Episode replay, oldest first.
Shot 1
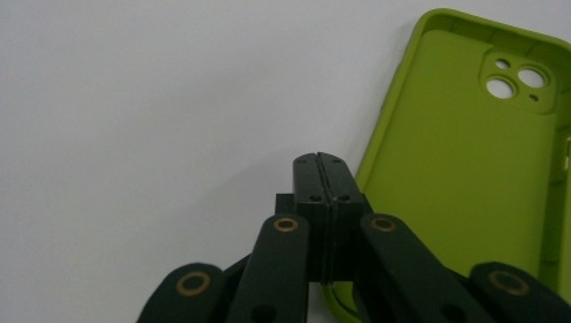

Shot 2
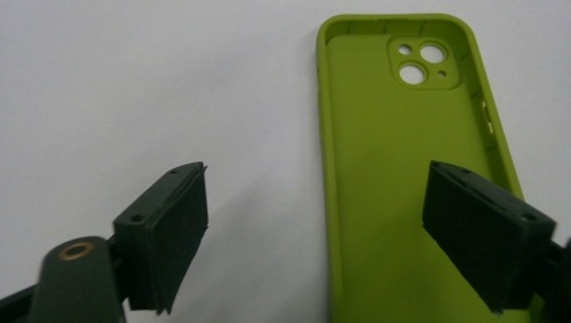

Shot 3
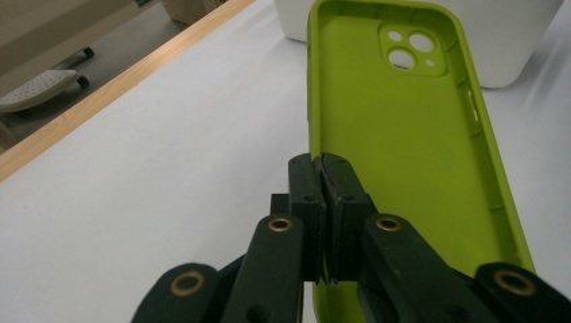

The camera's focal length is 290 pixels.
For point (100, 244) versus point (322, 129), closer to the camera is point (322, 129).
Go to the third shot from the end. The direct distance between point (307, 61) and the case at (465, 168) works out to 3.5 inches.
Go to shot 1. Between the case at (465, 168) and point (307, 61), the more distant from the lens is point (307, 61).
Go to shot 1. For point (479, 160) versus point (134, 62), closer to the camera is point (479, 160).
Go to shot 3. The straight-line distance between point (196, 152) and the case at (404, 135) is 8.9 inches.
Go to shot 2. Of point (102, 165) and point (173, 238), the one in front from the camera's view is point (173, 238).
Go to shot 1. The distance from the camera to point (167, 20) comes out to 6.6 inches.
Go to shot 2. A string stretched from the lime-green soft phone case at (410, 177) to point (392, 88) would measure 1.8 inches.
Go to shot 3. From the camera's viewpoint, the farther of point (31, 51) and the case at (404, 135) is point (31, 51).
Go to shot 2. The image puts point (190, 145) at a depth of 5.3 inches.
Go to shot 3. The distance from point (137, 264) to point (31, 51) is 52.6 inches.
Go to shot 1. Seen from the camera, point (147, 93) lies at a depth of 5.7 inches.
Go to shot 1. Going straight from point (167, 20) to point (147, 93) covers 2.0 inches.
